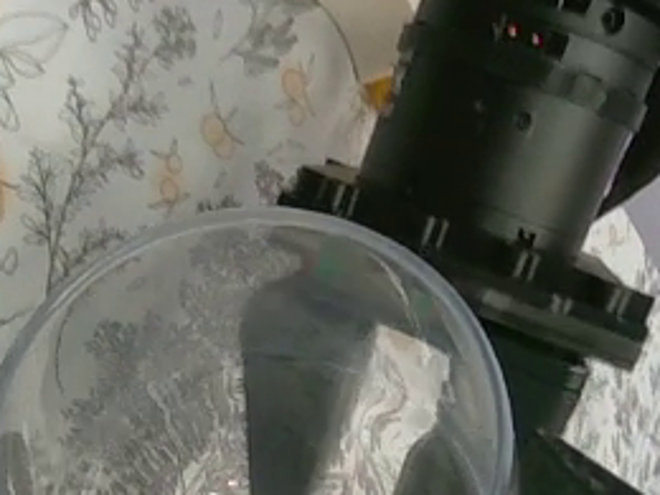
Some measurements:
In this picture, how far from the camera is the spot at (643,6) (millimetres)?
About 215 mm.
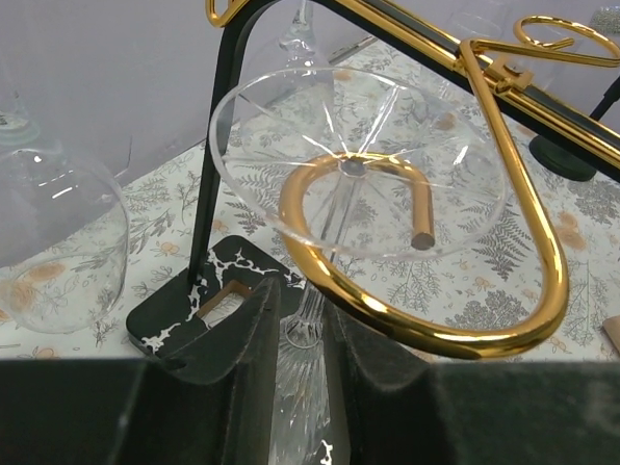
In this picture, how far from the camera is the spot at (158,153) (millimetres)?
About 482 mm.
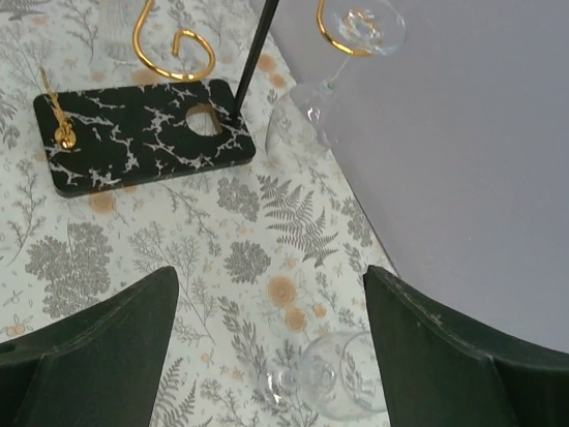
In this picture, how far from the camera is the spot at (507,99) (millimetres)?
About 428 mm.
